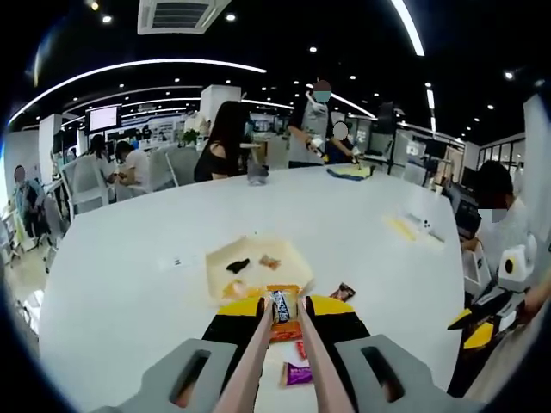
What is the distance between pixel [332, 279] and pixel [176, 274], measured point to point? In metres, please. 0.33 m
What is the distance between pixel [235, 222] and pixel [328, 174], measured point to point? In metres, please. 0.91 m
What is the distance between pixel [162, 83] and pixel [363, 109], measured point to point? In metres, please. 5.98 m
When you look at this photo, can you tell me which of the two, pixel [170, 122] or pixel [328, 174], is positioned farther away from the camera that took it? Pixel [170, 122]
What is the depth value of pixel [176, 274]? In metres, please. 0.33 m
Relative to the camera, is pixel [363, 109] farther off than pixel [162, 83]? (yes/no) Yes
